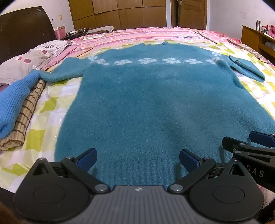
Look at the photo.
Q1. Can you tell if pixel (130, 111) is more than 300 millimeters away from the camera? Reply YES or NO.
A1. NO

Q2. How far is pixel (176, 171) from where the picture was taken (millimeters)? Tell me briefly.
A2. It's about 146 millimeters away.

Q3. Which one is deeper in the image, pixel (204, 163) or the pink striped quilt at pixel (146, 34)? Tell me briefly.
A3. The pink striped quilt at pixel (146, 34), it's more distant.

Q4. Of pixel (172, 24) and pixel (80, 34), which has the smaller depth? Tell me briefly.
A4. The nearer one is pixel (80, 34).

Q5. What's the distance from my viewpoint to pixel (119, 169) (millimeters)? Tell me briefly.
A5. It's 156 millimeters away.

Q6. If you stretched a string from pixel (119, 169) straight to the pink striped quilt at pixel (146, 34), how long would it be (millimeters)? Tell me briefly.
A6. About 889 millimeters, straight-line.

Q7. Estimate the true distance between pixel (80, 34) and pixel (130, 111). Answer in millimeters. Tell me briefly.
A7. Around 1530 millimeters.

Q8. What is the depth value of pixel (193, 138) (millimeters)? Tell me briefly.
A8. Somewhere near 171 millimeters.

